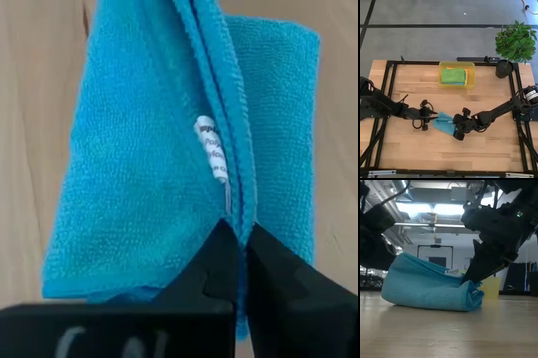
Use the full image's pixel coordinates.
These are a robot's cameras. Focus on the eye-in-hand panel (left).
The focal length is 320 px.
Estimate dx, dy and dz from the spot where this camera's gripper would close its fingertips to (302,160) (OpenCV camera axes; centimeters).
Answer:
(2.6, -2.6, 1.4)

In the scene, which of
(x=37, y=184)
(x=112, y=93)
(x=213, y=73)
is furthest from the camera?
(x=37, y=184)

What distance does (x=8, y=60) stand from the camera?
18.7 centimetres

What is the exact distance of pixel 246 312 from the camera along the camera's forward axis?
3.49 inches

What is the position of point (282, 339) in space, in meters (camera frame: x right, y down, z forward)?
(0.021, 0.032, 0.062)

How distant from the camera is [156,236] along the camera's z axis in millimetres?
110

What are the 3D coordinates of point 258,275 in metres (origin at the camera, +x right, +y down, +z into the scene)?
(0.019, 0.023, 0.075)

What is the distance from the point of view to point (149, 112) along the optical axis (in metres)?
0.122

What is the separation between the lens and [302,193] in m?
0.116

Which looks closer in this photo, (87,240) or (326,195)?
(87,240)

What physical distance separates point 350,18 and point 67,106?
6.35 inches

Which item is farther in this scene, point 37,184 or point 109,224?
point 37,184

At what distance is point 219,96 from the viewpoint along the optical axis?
104mm

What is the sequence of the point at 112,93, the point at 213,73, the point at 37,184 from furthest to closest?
the point at 37,184
the point at 112,93
the point at 213,73

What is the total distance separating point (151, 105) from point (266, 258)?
0.075 meters

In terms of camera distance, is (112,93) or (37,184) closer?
(112,93)

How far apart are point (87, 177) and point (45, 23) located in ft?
0.403

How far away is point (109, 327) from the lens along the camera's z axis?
0.035m

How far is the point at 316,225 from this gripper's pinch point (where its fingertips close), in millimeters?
47

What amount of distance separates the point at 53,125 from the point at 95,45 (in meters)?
0.051

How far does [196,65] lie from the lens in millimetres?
112

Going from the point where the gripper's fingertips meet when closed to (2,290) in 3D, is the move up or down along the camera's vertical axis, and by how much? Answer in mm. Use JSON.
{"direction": "down", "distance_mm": 28}

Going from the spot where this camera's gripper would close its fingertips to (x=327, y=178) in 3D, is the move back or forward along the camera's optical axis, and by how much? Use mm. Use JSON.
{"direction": "forward", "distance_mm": 34}

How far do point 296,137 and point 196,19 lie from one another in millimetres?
58

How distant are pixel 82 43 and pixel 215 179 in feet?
0.418

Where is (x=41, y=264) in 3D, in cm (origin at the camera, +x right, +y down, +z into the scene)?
(-5.9, 3.7, 14.6)

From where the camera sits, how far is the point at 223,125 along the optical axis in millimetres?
101
